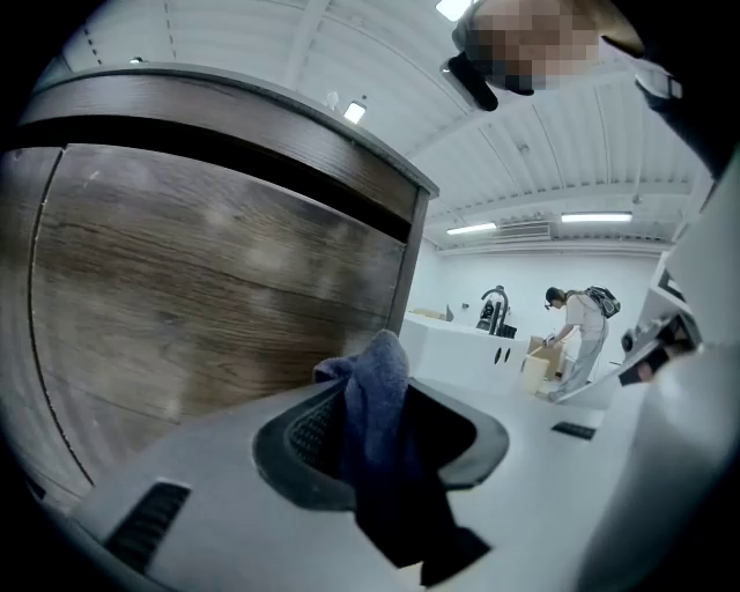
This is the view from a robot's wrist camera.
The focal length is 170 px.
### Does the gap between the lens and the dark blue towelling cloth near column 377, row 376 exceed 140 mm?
No.

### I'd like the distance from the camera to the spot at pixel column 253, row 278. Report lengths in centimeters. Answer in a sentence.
From the viewpoint of this photo, the spot at pixel column 253, row 278 is 10.8 cm away.

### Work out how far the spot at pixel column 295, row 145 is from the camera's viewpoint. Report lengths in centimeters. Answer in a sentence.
The spot at pixel column 295, row 145 sits 10.4 cm from the camera.

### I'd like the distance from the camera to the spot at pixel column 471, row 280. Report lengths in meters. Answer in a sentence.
The estimated depth of the spot at pixel column 471, row 280 from the camera is 4.433 m.

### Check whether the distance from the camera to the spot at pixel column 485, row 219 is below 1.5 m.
No.

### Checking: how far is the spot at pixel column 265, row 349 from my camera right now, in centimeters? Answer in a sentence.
In camera coordinates, the spot at pixel column 265, row 349 has a depth of 11.6 cm.

